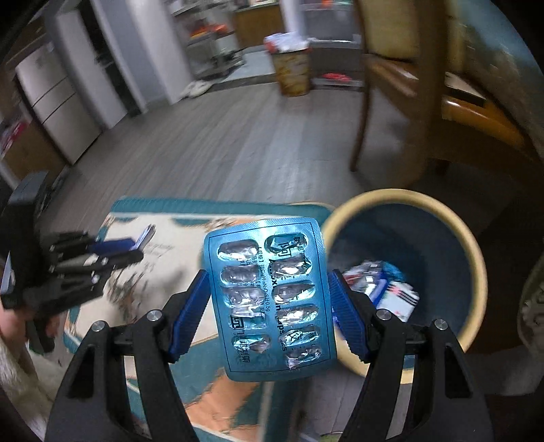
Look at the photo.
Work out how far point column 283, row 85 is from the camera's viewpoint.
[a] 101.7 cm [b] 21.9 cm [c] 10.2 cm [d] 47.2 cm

a

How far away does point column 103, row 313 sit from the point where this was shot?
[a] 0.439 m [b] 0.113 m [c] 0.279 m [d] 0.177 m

c

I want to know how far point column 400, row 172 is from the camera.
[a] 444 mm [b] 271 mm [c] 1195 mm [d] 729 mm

b

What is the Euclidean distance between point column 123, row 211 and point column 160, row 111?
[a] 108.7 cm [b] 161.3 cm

b

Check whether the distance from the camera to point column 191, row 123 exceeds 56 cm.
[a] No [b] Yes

b

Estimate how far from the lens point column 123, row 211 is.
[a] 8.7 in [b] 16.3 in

b

